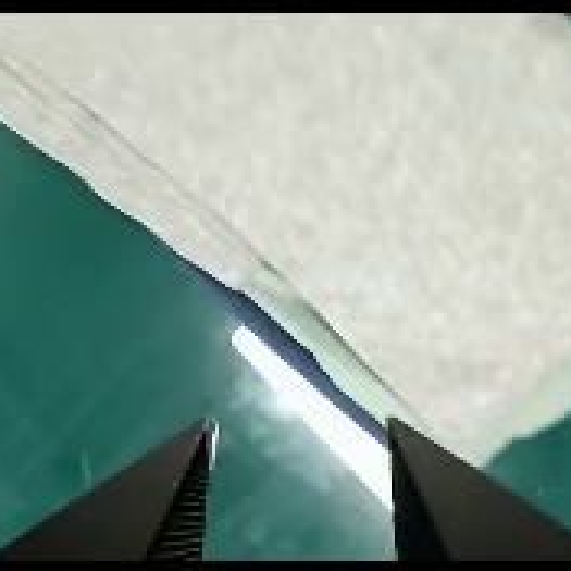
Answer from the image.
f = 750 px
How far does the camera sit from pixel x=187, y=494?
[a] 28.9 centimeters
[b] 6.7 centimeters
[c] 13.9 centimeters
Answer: [c] 13.9 centimeters
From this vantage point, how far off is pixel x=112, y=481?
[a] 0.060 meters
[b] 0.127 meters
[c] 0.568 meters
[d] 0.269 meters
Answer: [b] 0.127 meters
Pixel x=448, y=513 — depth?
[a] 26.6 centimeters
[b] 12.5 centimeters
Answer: [b] 12.5 centimeters
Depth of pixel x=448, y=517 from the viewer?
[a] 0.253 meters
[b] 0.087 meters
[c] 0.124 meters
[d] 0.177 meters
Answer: [c] 0.124 meters
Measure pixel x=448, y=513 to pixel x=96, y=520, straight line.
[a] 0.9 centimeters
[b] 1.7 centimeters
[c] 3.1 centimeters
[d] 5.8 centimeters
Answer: [d] 5.8 centimeters
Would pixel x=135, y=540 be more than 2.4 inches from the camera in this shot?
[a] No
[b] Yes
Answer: [b] Yes
